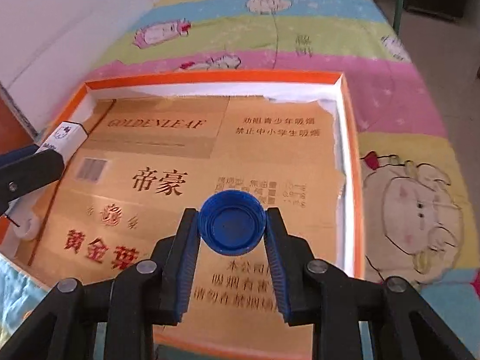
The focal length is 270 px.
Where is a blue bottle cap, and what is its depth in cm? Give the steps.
Location: (232, 218)
Edges: (225, 254), (237, 190)
Size in pixels = sqrt((237 - 225)**2 + (254 - 190)**2) = 65 px
True size ~ 2.9 cm
Depth = focal length * true size / size in pixels = 270 * 2.9 / 65 = 12.0 cm
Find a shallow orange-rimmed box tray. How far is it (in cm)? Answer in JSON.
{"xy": [278, 344], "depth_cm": 12.5}
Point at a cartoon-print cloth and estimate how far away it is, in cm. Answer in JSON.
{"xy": [266, 24], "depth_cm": 38.4}
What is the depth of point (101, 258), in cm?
17.6
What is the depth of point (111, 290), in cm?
6.4
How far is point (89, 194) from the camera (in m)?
0.21
